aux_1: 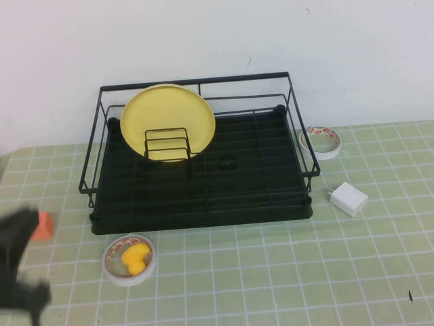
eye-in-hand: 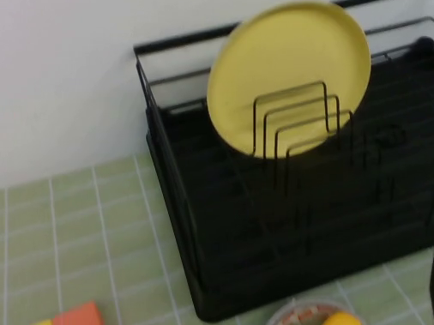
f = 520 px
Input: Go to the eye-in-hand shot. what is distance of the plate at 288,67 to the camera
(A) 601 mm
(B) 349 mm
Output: A
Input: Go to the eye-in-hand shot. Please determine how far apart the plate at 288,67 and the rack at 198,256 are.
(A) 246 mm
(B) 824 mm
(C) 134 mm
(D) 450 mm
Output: A
